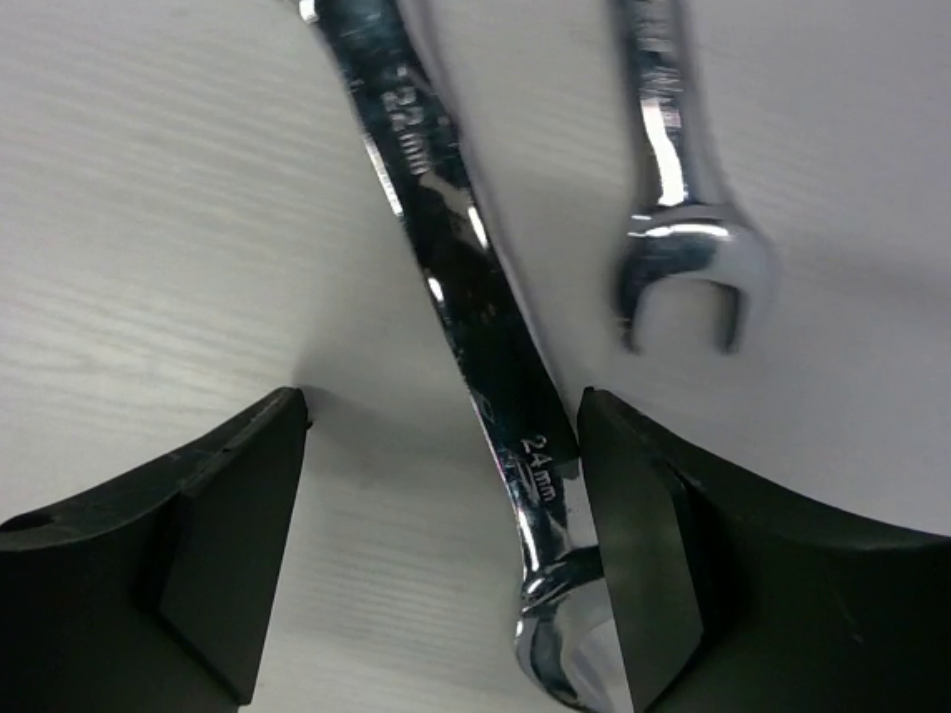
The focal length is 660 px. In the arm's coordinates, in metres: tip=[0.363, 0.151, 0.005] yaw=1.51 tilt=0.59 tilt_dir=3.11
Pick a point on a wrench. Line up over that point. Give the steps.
Wrench: at (689, 231)
Where the gripper would land: (438, 401)
Offset right in the picture ≈ 0.053 m
Offset up in the picture ≈ 0.039 m
Picture right, in the arm's axes = (cos(yaw), sin(yaw)) = (cos(1.51), sin(1.51)) = (0.061, 0.998)
Picture up, in the arm's axes = (-sin(yaw), cos(yaw)) = (-0.998, 0.061)
Move = offset right × picture right + offset up × picture up = 0.053 × (0.061, 0.998) + 0.039 × (-0.998, 0.061) = (-0.036, 0.055) m
Target = tip + move = (0.363, 0.151) + (-0.036, 0.055) = (0.327, 0.206) m
Distance to move = √((-0.036)² + 0.055²) = 0.066 m
Lined up already (within 0.02 m)? 0.066 ≥ 0.02, so no
